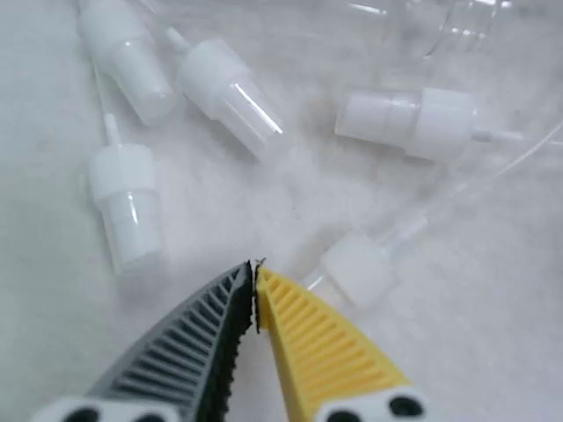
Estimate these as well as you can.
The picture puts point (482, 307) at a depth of 15.7 cm.
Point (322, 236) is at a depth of 16.8 cm.
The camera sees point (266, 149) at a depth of 16.7 cm.
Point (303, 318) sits 10.8 cm from the camera.
